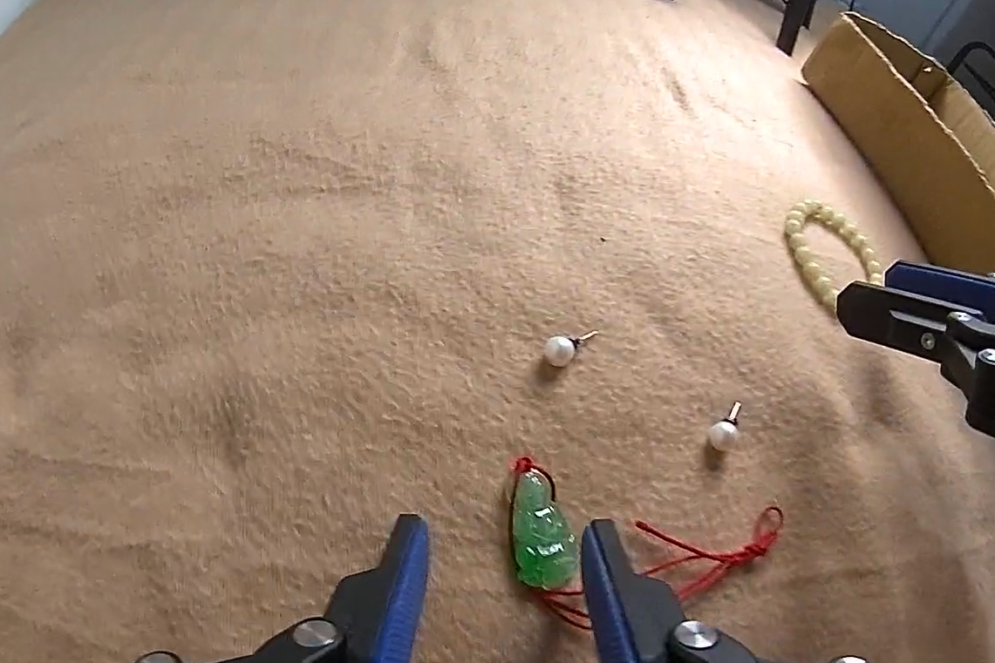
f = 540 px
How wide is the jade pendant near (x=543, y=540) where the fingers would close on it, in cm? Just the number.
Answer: 1.5
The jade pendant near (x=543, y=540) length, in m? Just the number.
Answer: 0.030
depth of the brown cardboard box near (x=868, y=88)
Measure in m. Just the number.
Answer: 0.222
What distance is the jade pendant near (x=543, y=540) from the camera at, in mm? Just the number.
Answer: 130
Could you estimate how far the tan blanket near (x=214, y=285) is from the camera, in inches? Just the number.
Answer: 5.6
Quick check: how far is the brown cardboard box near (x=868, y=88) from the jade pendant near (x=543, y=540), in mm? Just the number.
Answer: 314
